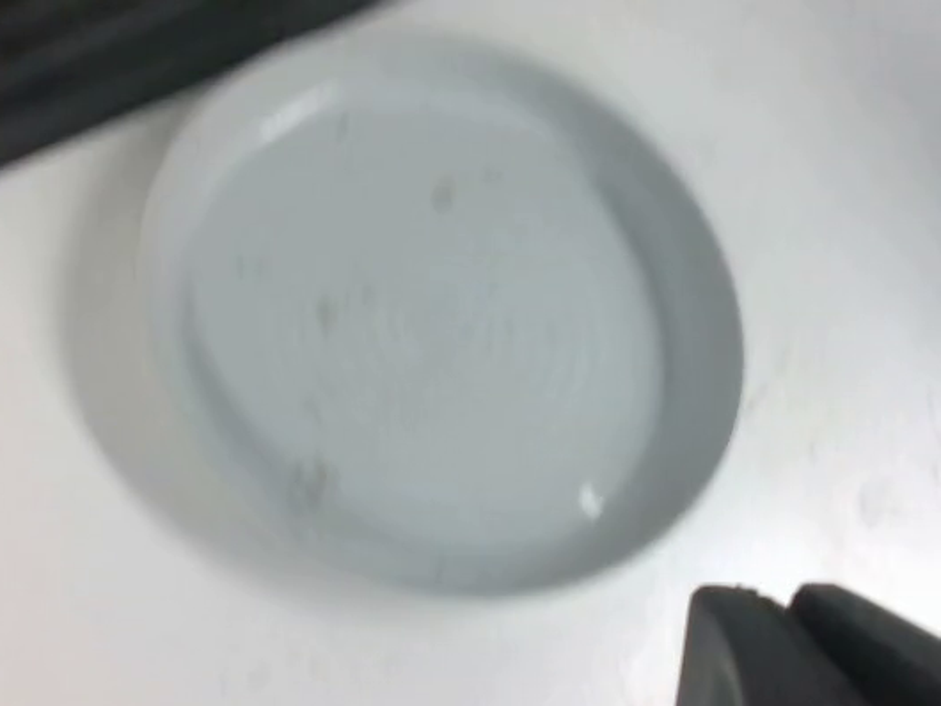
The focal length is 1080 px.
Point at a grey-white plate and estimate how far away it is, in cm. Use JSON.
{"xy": [446, 318], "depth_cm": 37.3}
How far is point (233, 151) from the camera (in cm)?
36.6
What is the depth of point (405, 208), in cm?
38.2
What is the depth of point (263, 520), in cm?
33.2
